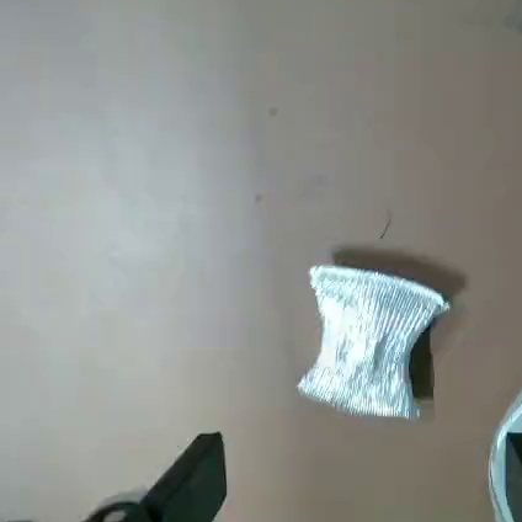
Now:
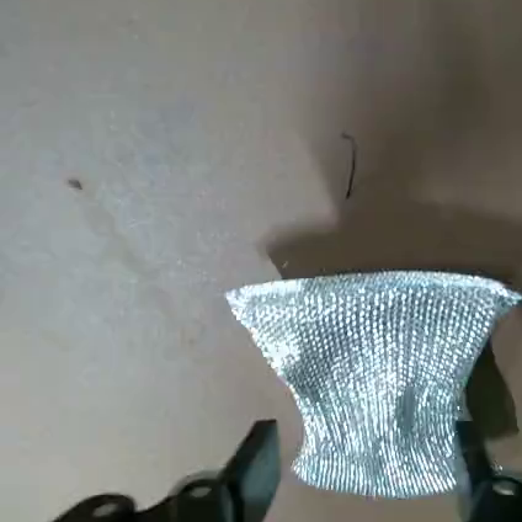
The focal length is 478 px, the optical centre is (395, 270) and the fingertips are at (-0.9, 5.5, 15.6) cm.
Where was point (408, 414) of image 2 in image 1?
[379, 355]
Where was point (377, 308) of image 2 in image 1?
[378, 292]
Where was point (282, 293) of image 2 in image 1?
[337, 273]
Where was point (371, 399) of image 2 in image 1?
[363, 344]
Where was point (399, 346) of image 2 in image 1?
[384, 316]
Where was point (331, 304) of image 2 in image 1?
[360, 287]
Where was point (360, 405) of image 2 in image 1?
[356, 347]
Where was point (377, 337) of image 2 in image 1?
[374, 308]
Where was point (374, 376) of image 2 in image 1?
[367, 329]
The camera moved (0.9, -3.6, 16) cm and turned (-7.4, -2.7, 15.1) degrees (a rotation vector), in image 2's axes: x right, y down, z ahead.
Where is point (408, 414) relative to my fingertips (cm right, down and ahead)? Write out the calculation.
Match in image 1: (379, 355)
Lens distortion: small
Without the rotation = (379, 355) rotated by (7.4, 2.7, -15.1) degrees = (416, 291)
Parallax in y = 291 - 414 = -123 px
Pixels from centre = 291 - 270 = 21 px
Depth = (focal length * move down - pixels from centre * move ahead) / parallax = (478 * (-3.6) - 21 * 16) / (-123) = (-1720.8 - 336) / (-123) = -2056.8 / (-123) = 16.7 cm
Right of the camera = (x - centre x) * depth / focal length = (408 - 395) * 16.7 / 478 = 0.5 cm
Down from the camera = (y - centre y) * depth / focal length = (414 - 270) * 16.7 / 478 = 5.0 cm
From the fingertips = (right, down, depth) - fingertips = (0.5, 5.0, 16.7) - (-0.9, 5.5, 15.6) = (1.4, -0.5, 1.1) cm
Between the fingers? maybe
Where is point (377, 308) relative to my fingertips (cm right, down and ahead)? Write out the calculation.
Match in image 1: (378, 292)
Lens distortion: small
Without the rotation = (378, 292) rotated by (7.4, 2.7, -15.1) degrees = (399, 232)
Parallax in y = 232 - 308 = -76 px
Pixels from centre = 232 - 270 = -38 px
Depth = (focal length * move down - pixels from centre * move ahead) / parallax = (478 * (-3.6) - (-38) * 16) / (-76) = (-1720.8 - (-608)) / (-76) = -1112.8 / (-76) = 14.6 cm
Right of the camera = (x - centre x) * depth / focal length = (377 - 395) * 14.6 / 478 = -0.5 cm
Down from the camera = (y - centre y) * depth / focal length = (308 - 270) * 14.6 / 478 = 1.2 cm
From the fingertips = (right, down, depth) - fingertips = (-0.5, 1.2, 14.6) - (-0.9, 5.5, 15.6) = (0.4, -4.3, -1.0) cm
Between the fingers? no
